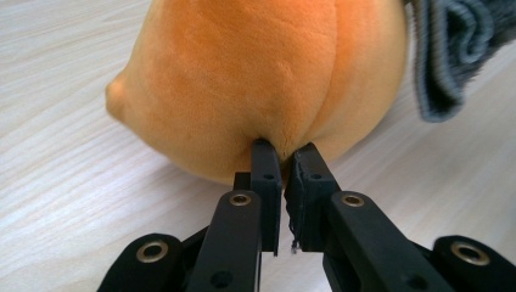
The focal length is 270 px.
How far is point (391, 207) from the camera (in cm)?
17.7
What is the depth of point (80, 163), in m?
0.166
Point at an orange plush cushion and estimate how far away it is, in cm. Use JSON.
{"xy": [276, 69], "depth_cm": 10.4}
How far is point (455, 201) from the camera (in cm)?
18.4
